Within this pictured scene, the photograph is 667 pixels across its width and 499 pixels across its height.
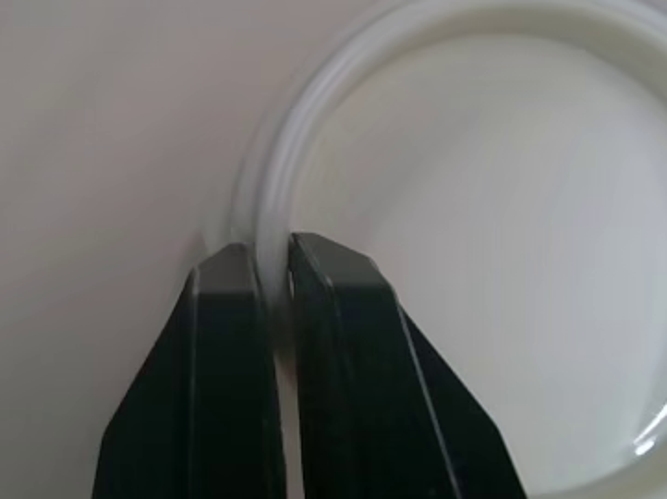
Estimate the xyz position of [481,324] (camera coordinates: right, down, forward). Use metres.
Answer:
(0.021, 0.011, 0.112)

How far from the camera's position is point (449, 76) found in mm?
114

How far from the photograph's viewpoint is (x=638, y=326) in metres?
0.116

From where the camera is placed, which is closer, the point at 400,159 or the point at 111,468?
the point at 111,468

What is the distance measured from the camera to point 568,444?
4.41 inches

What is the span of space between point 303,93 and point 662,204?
2.32 inches

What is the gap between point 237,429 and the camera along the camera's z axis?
0.205 ft

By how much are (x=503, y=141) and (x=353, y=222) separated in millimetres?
27

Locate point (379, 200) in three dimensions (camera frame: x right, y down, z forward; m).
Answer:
(0.007, -0.007, 0.111)

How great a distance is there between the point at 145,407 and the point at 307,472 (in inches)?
0.76

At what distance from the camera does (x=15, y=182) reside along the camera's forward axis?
0.367ft

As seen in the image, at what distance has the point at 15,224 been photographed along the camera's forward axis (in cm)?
11.0

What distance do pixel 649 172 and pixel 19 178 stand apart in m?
0.099

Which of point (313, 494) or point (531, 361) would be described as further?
point (531, 361)

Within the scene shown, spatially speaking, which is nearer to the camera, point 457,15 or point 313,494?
point 313,494

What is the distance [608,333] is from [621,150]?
0.093 ft

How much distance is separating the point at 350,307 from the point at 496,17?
5.9cm

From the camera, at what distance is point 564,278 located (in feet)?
0.380

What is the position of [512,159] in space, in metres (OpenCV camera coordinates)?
(0.027, -0.014, 0.116)

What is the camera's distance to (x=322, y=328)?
0.249ft

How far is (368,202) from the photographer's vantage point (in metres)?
0.110
